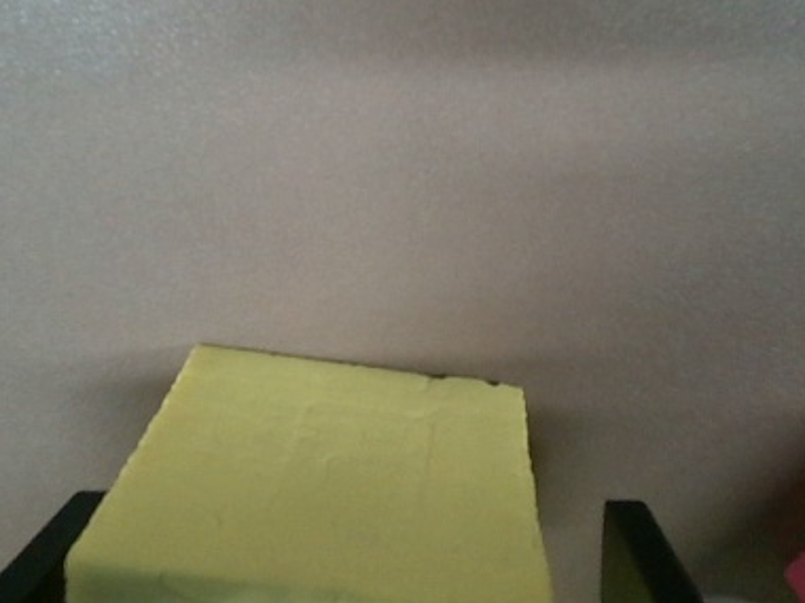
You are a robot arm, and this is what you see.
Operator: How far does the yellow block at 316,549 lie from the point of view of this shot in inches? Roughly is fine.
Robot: approximately 4 in
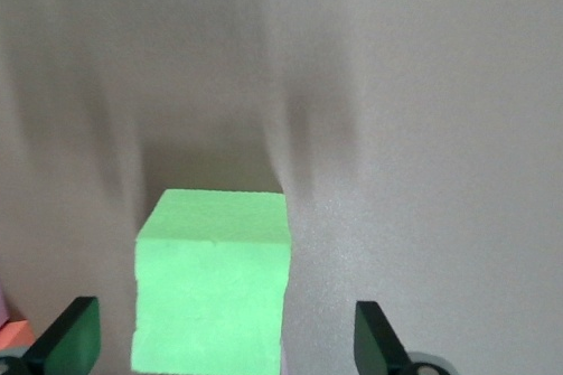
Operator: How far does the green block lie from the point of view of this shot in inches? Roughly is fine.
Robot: approximately 6 in
